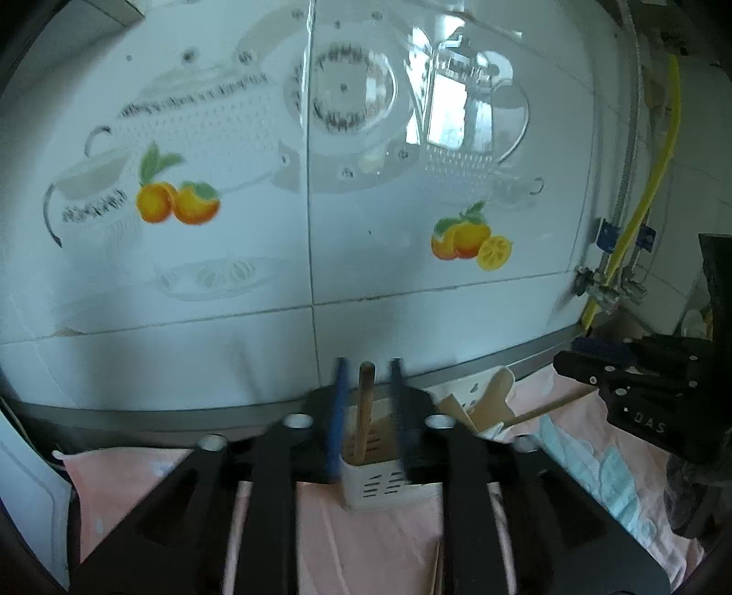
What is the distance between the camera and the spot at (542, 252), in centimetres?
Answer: Its depth is about 28.1 centimetres.
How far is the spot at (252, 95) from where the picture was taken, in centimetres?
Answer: About 13.3 centimetres from the camera.
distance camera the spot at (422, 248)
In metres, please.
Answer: Around 0.228 metres.
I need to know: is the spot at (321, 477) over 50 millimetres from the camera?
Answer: Yes.
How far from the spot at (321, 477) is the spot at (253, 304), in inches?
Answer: I'd say 6.5 inches.
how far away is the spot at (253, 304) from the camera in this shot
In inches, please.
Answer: It's about 8.1 inches away.
